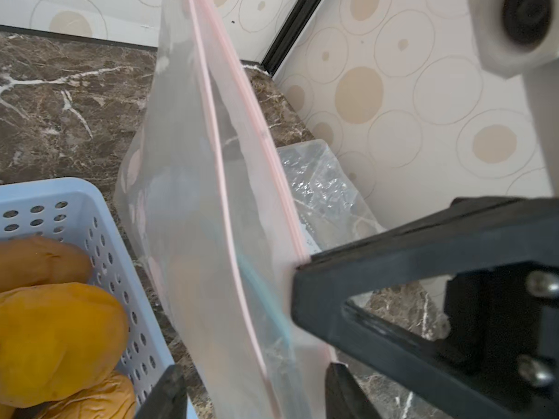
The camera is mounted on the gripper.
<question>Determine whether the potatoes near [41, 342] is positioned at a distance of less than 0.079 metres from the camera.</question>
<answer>nope</answer>
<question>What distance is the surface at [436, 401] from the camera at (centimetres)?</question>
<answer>Approximately 9.1 centimetres.</answer>
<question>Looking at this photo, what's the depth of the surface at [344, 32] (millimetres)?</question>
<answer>I'd say 642 millimetres.</answer>
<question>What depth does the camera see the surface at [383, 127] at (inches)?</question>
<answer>That's 24.9 inches.</answer>
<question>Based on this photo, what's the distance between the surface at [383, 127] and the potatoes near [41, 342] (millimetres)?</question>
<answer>Straight line: 623 millimetres.</answer>
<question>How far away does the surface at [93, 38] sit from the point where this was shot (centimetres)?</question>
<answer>Somewhere near 44.3 centimetres.</answer>
